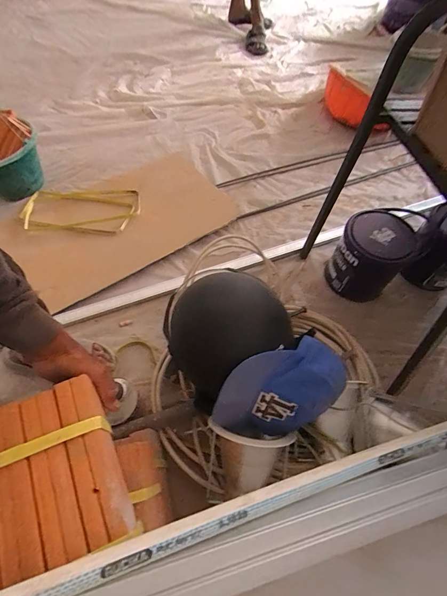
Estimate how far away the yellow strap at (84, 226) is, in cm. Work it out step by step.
Edges: (20, 212), (140, 212)
Physical size ≈ 39.7 cm
Size in pixels = 140 − 20 = 120 px
Focal length ≈ 300 px
Distance = focal length × physical size ÷ size in pixels = 300 × 39.7 ÷ 120 = 99.2 cm
